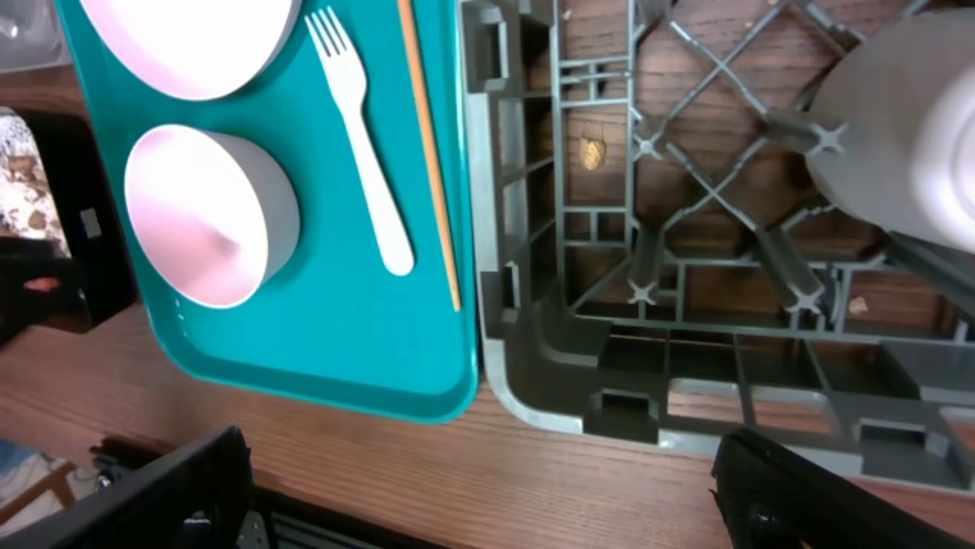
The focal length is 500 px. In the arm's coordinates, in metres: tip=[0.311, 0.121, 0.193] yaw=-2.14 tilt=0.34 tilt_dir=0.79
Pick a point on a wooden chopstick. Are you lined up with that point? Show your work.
Wooden chopstick: pixel (448, 261)
Spot straight below the gripper: (601, 224)
Offset right in the picture ≈ -0.091 m
Offset up in the picture ≈ -0.036 m
Picture right, in the arm's axes = (cos(yaw), sin(yaw)) = (cos(-2.14), sin(-2.14)) = (-0.539, -0.842)
Picture up, in the arm's axes = (-sin(yaw), cos(yaw)) = (0.842, -0.539)
Move = offset right × picture right + offset up × picture up = -0.091 × (-0.539, -0.842) + (-0.036) × (0.842, -0.539) = (0.019, 0.096) m
New position = tip + move = (0.311, 0.121) + (0.019, 0.096) = (0.330, 0.217) m
Length of the move = √(0.019² + 0.096²) = 0.098 m
Lined up (within 0.02 m)? 0.098 ≥ 0.02, so no
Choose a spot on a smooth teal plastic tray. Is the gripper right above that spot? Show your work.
Smooth teal plastic tray: pixel (351, 337)
Spot straight below the gripper: (601, 224)
Offset right in the picture ≈ -0.173 m
Offset up in the picture ≈ -0.106 m
Picture right, in the arm's axes = (cos(yaw), sin(yaw)) = (cos(-2.14), sin(-2.14)) = (-0.539, -0.842)
Picture up, in the arm's axes = (-sin(yaw), cos(yaw)) = (0.842, -0.539)
Move = offset right × picture right + offset up × picture up = -0.173 × (-0.539, -0.842) + (-0.106) × (0.842, -0.539) = (0.004, 0.203) m
New position = tip + move = (0.311, 0.121) + (0.004, 0.203) = (0.315, 0.324) m
Length of the move = √(0.004² + 0.203²) = 0.203 m
Lined up (within 0.02 m)? 0.203 ≥ 0.02, so no
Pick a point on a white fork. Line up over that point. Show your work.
White fork: pixel (332, 44)
Spot straight below the gripper: (601, 224)
Offset right in the picture ≈ -0.161 m
Offset up in the picture ≈ 0.090 m
Picture right, in the arm's axes = (cos(yaw), sin(yaw)) = (cos(-2.14), sin(-2.14)) = (-0.539, -0.842)
Picture up, in the arm's axes = (-sin(yaw), cos(yaw)) = (0.842, -0.539)
Move = offset right × picture right + offset up × picture up = -0.161 × (-0.539, -0.842) + 0.090 × (0.842, -0.539) = (0.163, 0.087) m
New position = tip + move = (0.311, 0.121) + (0.163, 0.087) = (0.474, 0.208) m
Length of the move = √(0.163² + 0.087²) = 0.185 m
Lined up before moving (within 0.02 m)? 0.185 ≥ 0.02, so no
